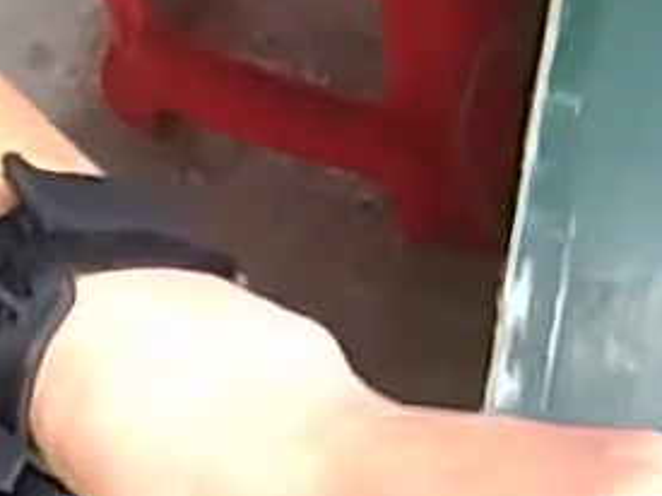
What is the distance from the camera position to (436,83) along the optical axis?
91.3cm

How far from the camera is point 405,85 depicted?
92.8 cm

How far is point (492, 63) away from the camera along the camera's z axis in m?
0.889

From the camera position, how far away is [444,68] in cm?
90.3

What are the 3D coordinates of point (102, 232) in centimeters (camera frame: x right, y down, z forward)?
(-4.2, -0.3, 27.3)

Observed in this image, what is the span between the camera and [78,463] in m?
0.261

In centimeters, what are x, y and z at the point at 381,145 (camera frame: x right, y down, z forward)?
(3.3, -6.7, 95.8)

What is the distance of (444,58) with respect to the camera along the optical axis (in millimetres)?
897

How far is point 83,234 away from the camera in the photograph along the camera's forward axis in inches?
10.67

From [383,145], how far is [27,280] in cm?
69.9

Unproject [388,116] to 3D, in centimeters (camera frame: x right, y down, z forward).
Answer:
(3.7, -8.4, 94.3)

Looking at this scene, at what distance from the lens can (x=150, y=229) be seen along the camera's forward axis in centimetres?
27.9

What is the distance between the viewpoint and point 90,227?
0.892ft
